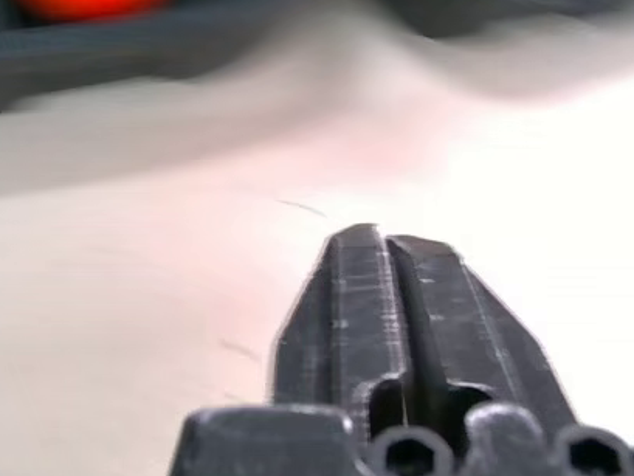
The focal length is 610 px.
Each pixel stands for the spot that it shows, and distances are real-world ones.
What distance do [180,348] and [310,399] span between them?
0.211 ft

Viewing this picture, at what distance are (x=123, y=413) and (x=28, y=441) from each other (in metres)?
0.017

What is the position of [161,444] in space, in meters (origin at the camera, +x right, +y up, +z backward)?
(-0.029, -0.038, -0.117)

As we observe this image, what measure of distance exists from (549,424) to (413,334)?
0.018 meters

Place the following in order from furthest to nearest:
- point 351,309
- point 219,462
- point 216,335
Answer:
1. point 216,335
2. point 351,309
3. point 219,462

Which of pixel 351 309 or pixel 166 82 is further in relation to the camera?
pixel 166 82

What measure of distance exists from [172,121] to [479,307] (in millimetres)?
87

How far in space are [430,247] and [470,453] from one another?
0.038 m

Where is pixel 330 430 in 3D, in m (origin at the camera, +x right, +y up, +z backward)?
(0.001, -0.017, -0.054)

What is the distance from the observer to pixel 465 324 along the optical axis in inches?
2.79

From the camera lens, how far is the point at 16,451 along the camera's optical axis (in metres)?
0.112

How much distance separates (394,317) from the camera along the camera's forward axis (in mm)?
72

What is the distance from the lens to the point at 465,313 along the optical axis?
72 mm

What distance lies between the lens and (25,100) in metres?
0.131

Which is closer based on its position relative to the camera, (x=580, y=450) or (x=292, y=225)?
(x=580, y=450)

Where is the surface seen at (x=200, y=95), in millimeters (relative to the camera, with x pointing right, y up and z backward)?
(-26, 32, -139)

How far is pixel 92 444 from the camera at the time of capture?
0.376ft

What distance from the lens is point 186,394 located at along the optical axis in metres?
0.120

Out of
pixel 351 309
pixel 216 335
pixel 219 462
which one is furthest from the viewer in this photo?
pixel 216 335

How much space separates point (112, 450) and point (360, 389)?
0.231 ft

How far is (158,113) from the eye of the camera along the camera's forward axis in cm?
13.6

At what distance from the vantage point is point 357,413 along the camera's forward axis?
6.1 cm

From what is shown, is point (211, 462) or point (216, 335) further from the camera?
point (216, 335)
